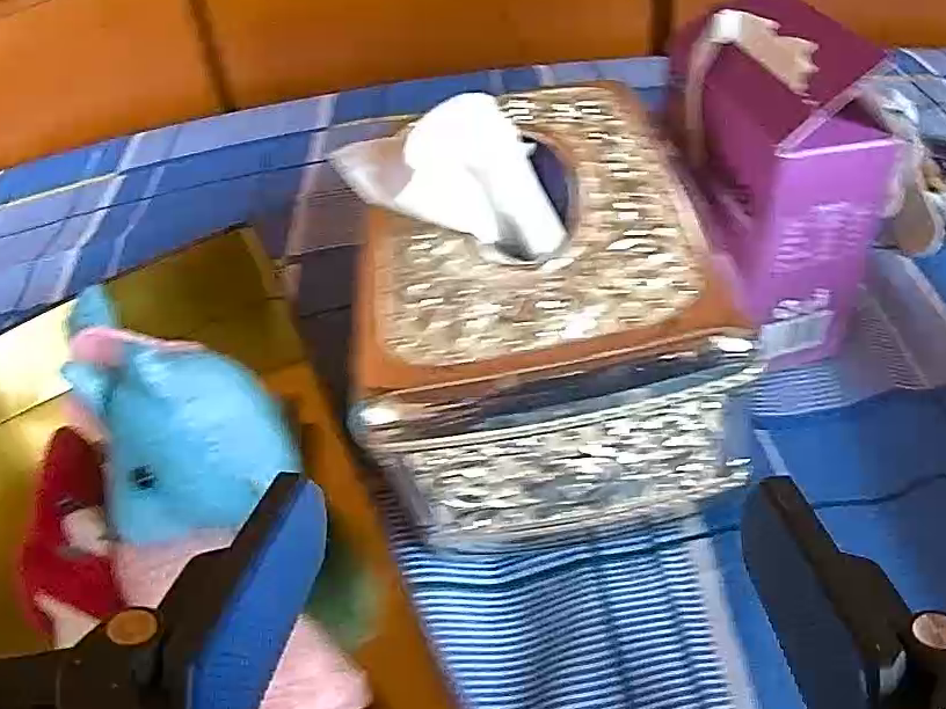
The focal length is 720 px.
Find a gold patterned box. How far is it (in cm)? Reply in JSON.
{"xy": [566, 390], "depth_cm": 19.3}
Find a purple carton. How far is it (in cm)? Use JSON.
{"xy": [791, 170], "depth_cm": 23.6}
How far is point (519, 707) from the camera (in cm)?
20.9
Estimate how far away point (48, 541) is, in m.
0.221
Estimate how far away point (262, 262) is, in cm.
32.5
